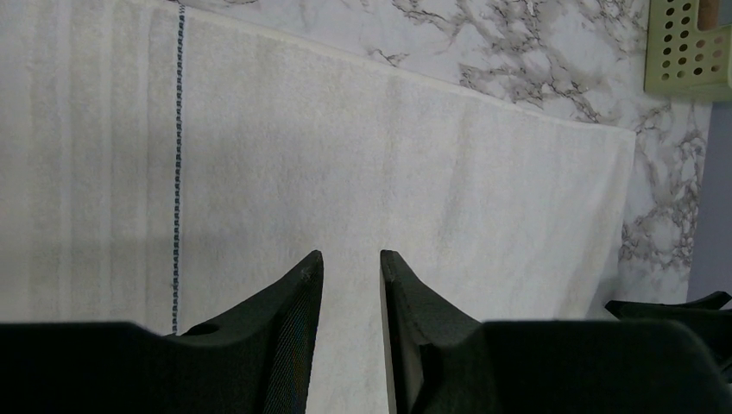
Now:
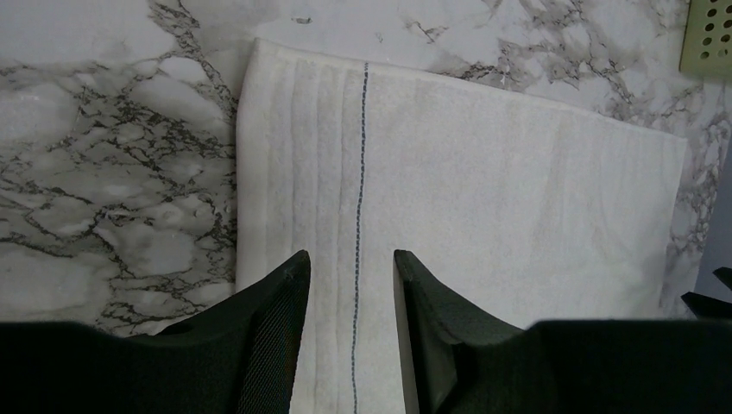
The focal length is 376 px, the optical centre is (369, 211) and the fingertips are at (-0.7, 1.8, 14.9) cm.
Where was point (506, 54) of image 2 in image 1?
[467, 77]
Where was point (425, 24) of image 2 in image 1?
[386, 51]
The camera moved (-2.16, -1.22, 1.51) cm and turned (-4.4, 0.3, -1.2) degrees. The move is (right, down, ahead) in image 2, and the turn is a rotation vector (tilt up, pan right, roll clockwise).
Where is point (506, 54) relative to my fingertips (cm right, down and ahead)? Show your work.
Same point in image 1: (467, 77)
Lens distortion: small
With the camera's turn undone = (467, 77) rotated by (4.4, -0.3, 1.2) degrees = (471, 46)
Disparity in x = 471 - 506 = -35 px
Pixels from centre = 471 - 369 = 102 px
Depth = (focal length * move right - pixels from centre * move ahead) / disparity = (376 * (-2.16) - 102 * 1.51) / (-35) = (-812.16 - 154.02) / (-35) = -966.18 / (-35) = 27.6 cm
Right of the camera ≈ 10.2 cm
Down from the camera ≈ -11.6 cm
From the fingertips = (right, down, depth) - fingertips = (10.2, -11.6, 27.6) - (-0.7, 1.8, 14.9) = (10.9, -13.4, 12.7) cm
Would closing now pinch that exact spot? no
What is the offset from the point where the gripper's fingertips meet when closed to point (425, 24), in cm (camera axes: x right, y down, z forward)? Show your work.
Same point in image 1: (386, 51)
Lens distortion: small
With the camera's turn undone = (386, 51) rotated by (4.4, -0.3, 1.2) degrees = (388, 16)
Disparity in x = 388 - 425 = -37 px
Pixels from centre = 388 - 369 = 19 px
Depth = (focal length * move right - pixels from centre * move ahead) / disparity = (376 * (-2.16) - 19 * 1.51) / (-37) = (-812.16 - 28.69) / (-37) = -840.85 / (-37) = 22.7 cm
Right of the camera = (x - centre x) * depth / focal length = (425 - 369) * 22.7 / 376 = 3.4 cm
Down from the camera = (y - centre y) * depth / focal length = (24 - 211) * 22.7 / 376 = -11.3 cm
From the fingertips = (right, down, depth) - fingertips = (3.4, -11.3, 22.7) - (-0.7, 1.8, 14.9) = (4.1, -13.1, 7.8) cm
Would closing now pinch that exact spot? no
